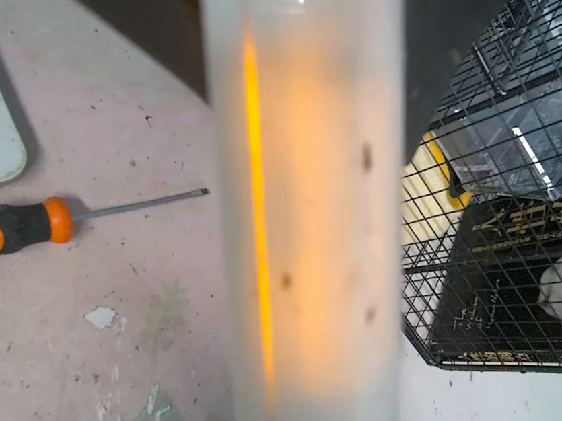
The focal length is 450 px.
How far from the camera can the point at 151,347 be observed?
235mm

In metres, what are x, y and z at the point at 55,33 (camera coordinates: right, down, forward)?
(-0.108, -0.080, 0.239)

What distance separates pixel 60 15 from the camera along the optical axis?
0.242 meters

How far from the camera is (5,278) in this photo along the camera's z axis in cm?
20.7

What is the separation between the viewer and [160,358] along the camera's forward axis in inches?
9.30

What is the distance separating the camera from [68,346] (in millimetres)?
215

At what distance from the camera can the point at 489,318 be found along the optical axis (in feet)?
1.061

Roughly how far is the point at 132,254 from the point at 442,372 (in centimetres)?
26.5

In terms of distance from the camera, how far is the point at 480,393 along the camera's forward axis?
0.390 m

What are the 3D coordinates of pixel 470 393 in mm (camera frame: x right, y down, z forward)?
(169, 151, 381)

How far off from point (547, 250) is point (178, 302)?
0.254 meters

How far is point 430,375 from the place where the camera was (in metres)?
0.354

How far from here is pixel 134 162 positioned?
24.9cm

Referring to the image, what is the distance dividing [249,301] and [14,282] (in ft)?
0.647

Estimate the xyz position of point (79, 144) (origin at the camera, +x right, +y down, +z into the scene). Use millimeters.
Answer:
(-96, -29, 235)

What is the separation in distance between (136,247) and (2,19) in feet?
0.373
